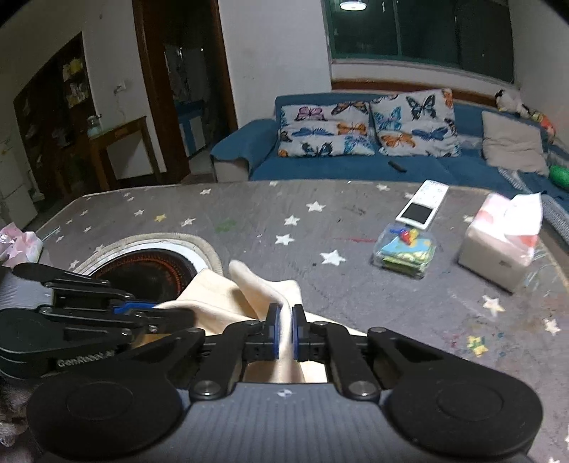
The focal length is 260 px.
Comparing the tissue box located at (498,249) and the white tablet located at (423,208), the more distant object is the white tablet.
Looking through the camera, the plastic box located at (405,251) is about 26.9 centimetres away.
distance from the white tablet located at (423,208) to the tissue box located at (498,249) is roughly 14.5 centimetres
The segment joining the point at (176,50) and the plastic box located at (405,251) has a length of 420.0 centimetres.
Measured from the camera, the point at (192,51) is 299.1 centimetres away.
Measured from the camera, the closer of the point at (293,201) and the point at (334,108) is the point at (293,201).
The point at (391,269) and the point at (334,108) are 163.2 centimetres apart.
